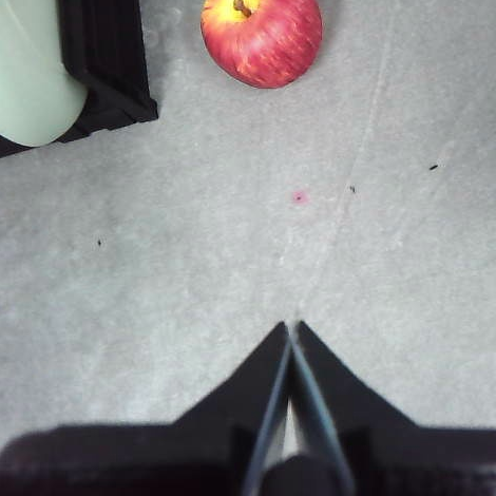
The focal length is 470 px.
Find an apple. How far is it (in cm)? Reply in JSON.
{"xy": [262, 34], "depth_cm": 27.4}
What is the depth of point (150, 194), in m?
0.35
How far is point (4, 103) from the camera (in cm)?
24.7
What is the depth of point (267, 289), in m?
0.32
